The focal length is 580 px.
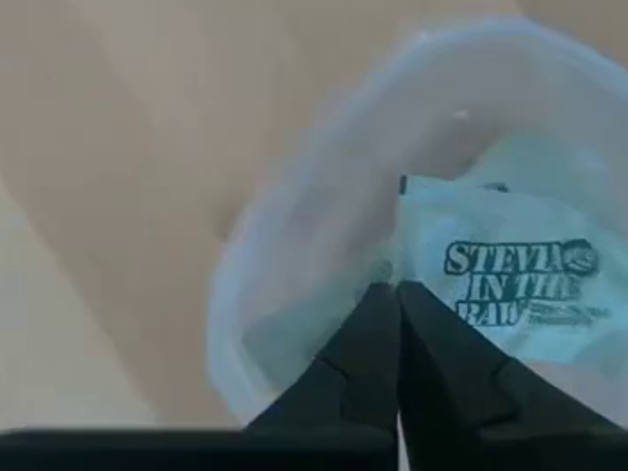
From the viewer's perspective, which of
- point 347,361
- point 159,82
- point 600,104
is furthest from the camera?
point 159,82

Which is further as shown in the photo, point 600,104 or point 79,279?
point 79,279

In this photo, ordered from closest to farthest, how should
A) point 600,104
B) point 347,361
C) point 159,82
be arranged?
point 347,361 < point 600,104 < point 159,82

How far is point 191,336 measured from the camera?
0.164 meters

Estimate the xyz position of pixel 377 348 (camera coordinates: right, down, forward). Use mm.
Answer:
(8, 15, 76)

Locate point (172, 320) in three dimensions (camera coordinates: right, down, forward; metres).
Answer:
(-0.040, 0.024, 0.165)

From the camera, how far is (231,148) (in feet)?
0.498

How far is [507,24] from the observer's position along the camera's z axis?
5.18 inches

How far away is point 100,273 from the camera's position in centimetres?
16.7

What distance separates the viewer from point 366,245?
146mm

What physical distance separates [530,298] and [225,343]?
0.270 feet

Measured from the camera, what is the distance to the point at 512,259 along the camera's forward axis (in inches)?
5.00

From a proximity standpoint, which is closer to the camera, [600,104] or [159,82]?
[600,104]

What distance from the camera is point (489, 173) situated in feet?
0.439

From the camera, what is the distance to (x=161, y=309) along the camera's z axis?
0.541ft

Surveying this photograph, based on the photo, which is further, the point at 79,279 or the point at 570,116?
the point at 79,279

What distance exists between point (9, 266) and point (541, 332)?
14.8 centimetres

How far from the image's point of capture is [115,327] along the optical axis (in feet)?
0.555

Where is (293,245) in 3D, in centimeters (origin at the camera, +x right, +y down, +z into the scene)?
(-0.5, 0.2, 15.2)

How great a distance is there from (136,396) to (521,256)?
116mm

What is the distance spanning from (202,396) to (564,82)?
0.127m

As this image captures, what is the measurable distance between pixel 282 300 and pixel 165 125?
0.056 m

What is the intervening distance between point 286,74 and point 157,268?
0.064m
